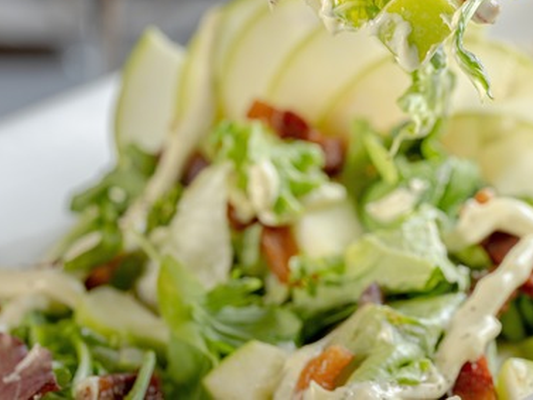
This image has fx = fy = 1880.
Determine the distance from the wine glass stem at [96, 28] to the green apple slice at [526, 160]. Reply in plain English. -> I get 245 millimeters.
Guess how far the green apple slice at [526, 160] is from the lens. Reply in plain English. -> It's 571 millimeters away.
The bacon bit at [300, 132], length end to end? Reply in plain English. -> 33 millimeters.
